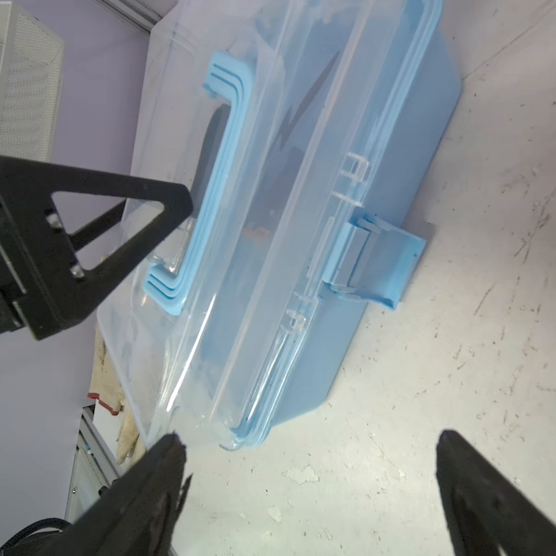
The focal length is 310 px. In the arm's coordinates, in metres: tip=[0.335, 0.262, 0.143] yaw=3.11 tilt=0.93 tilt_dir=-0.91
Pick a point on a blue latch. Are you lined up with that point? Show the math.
Blue latch: pixel (374, 257)
Where the gripper would land if lowered straight down: (445, 397)
Offset right in the picture ≈ -0.018 m
Offset up in the picture ≈ 0.075 m
Picture right, in the arm's axes = (cos(yaw), sin(yaw)) = (cos(3.11), sin(3.11)) = (-1.000, 0.032)
Picture up, in the arm's axes = (-sin(yaw), cos(yaw)) = (-0.032, -1.000)
Move = offset right × picture right + offset up × picture up = -0.018 × (-1.000, 0.032) + 0.075 × (-0.032, -1.000) = (0.016, -0.076) m
Target = tip + move = (0.335, 0.262) + (0.016, -0.076) = (0.351, 0.186) m
Length of the move = √(0.016² + (-0.076)²) = 0.078 m
Lined up (within 0.02 m)? 0.078 ≥ 0.02, so no
